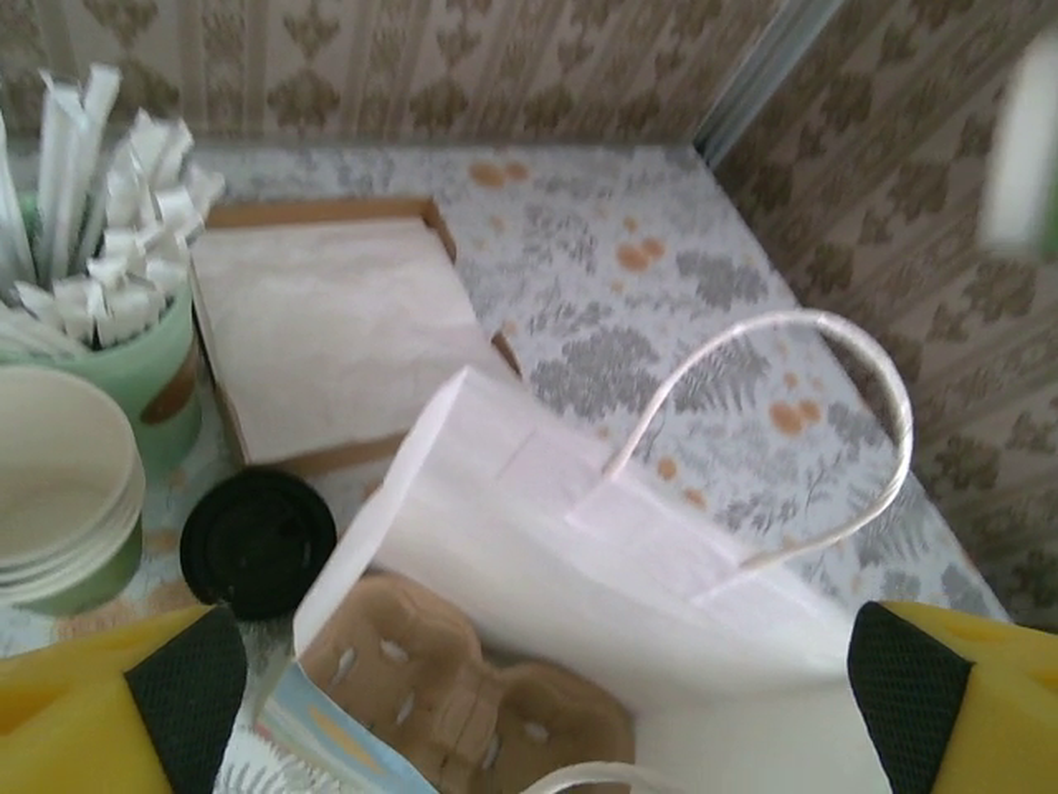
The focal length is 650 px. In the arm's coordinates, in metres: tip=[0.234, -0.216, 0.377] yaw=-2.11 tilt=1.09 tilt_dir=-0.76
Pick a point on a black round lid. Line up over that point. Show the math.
Black round lid: at (257, 536)
Spot straight below the gripper: (305, 781)
Gap right in the image ≈ -0.057 m
Gap up in the image ≈ 0.132 m
Image right, in the arm's axes = (cos(yaw), sin(yaw)) = (cos(-2.11), sin(-2.11)) = (-0.513, -0.858)
Image up, in the arm's axes = (-sin(yaw), cos(yaw)) = (0.858, -0.513)
Move = gap right × image right + gap up × image up = -0.057 × (-0.513, -0.858) + 0.132 × (0.858, -0.513) = (0.142, -0.019) m
Target = tip + move = (0.234, -0.216) + (0.142, -0.019) = (0.376, -0.235) m
Length of the move = √(0.142² + (-0.019)²) = 0.143 m
Lined up before moving (within 0.02 m)? 0.143 ≥ 0.02, so no
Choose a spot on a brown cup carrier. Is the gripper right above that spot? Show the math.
Brown cup carrier: at (448, 679)
Spot straight below the gripper: (305, 781)
Gap right in the image ≈ 0.072 m
Gap up in the image ≈ 0.053 m
Image right, in the arm's axes = (cos(yaw), sin(yaw)) = (cos(-2.11), sin(-2.11)) = (-0.513, -0.858)
Image up, in the arm's axes = (-sin(yaw), cos(yaw)) = (0.858, -0.513)
Move = gap right × image right + gap up × image up = 0.072 × (-0.513, -0.858) + 0.053 × (0.858, -0.513) = (0.009, -0.089) m
Target = tip + move = (0.234, -0.216) + (0.009, -0.089) = (0.243, -0.305) m
Length of the move = √(0.009² + (-0.089)²) = 0.089 m
Lined up (within 0.02 m)? 0.089 ≥ 0.02, so no
